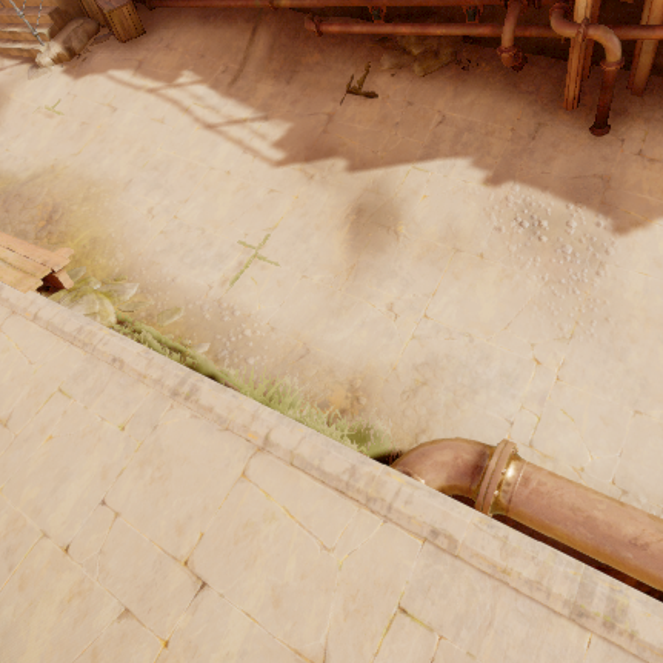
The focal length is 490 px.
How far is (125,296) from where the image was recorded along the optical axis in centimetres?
683

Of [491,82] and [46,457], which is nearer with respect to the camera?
[46,457]

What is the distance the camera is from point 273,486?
4.13 m

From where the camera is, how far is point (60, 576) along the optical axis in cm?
423

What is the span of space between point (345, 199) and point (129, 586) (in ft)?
17.7

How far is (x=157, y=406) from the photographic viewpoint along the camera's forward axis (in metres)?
4.89

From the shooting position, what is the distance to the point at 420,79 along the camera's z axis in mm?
7521

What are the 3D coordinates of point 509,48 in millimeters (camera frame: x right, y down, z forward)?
(2393, -3805, 6455)

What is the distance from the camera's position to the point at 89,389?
5.25m

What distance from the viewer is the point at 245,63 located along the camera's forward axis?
28.7ft

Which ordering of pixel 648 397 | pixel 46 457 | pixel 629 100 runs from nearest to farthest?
1. pixel 46 457
2. pixel 648 397
3. pixel 629 100

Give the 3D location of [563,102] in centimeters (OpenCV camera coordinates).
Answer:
(324, -321, 674)

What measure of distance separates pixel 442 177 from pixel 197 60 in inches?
211

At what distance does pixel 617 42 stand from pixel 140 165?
707 centimetres

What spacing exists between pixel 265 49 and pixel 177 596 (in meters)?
8.54

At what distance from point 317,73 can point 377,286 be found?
4304 mm

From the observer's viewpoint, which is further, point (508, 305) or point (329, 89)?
point (329, 89)

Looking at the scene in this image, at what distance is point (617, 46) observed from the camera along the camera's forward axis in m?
5.62

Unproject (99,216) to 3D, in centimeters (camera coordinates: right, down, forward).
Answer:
(-369, -184, 778)

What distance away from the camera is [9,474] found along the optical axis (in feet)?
16.2

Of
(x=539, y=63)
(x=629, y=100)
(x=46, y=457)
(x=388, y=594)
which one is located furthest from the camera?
(x=539, y=63)

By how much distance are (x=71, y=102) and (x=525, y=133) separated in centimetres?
819

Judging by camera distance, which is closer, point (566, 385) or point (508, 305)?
point (566, 385)
